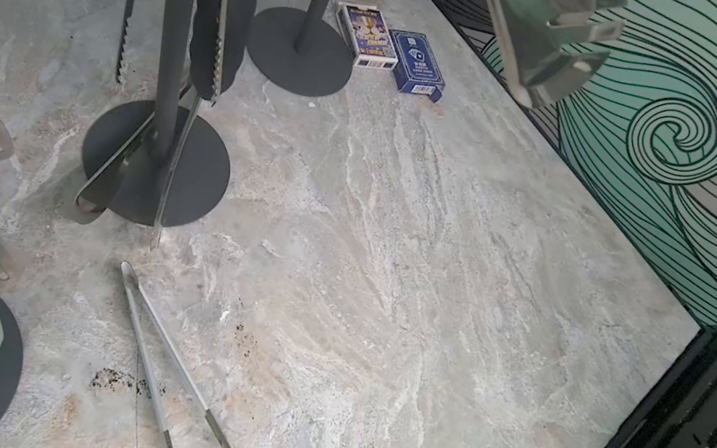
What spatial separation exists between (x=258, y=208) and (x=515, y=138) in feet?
1.314

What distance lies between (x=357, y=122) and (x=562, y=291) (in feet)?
1.008

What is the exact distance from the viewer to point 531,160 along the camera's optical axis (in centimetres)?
71.0

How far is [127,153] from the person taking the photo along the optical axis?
45.0 cm

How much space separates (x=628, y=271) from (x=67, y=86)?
697 mm

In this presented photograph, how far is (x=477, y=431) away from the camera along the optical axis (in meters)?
0.479

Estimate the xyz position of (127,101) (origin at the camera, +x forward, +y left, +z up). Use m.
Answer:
(0.480, 0.243, 0.120)

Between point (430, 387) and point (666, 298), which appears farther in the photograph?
point (666, 298)

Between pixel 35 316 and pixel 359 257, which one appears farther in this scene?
pixel 359 257

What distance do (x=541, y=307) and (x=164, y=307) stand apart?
0.416m

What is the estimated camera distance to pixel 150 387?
36.0cm

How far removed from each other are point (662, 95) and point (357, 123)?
40.5 cm

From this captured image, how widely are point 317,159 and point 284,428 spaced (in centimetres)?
27.5

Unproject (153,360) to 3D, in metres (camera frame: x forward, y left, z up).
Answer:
(0.376, 0.170, -0.105)

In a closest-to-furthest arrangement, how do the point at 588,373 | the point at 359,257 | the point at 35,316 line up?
the point at 35,316 → the point at 359,257 → the point at 588,373

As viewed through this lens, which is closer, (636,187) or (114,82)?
(114,82)

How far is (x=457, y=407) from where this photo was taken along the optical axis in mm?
482

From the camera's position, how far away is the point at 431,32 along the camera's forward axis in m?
0.764

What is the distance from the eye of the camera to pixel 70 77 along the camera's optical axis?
463mm

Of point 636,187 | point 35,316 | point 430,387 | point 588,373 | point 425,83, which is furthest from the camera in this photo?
point 636,187

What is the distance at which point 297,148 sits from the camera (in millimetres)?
549

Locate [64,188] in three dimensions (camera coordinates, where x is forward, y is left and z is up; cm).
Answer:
(40.9, 26.9, 3.0)

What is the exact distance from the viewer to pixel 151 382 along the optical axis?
0.361 meters
